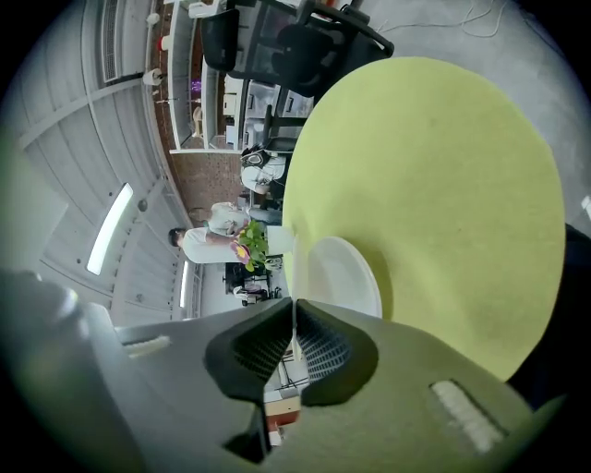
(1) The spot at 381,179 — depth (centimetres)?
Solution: I'd say 10.3 cm.
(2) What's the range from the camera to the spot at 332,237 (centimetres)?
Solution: Maybe 15.4 cm.
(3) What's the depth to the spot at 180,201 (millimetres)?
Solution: The camera is 2705 mm from the spot at 180,201.
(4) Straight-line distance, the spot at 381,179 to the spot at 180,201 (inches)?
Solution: Looks like 152.9 in.
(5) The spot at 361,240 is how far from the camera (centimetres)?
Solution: The depth is 12.9 cm.
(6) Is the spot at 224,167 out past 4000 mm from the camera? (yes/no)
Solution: No.
